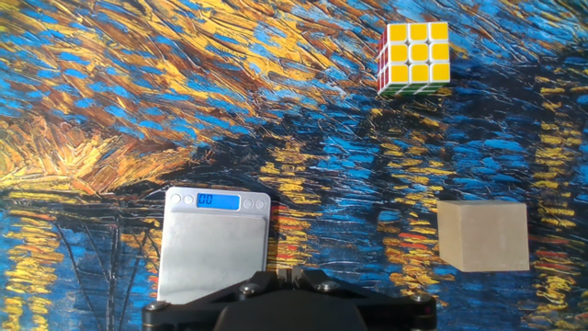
The cube at column 413, row 44, as compared with the scale at column 215, row 219, is found further to the right in the image.
the location of the block at column 482, row 225 relative to the cube at column 413, row 44, in camera left/right, up/down, forward/back: 5.6cm to the right, 16.1cm down and 1.4cm back
the on-screen vertical direction for getting the scale at column 215, row 219 to the cube at column 413, row 44 is up
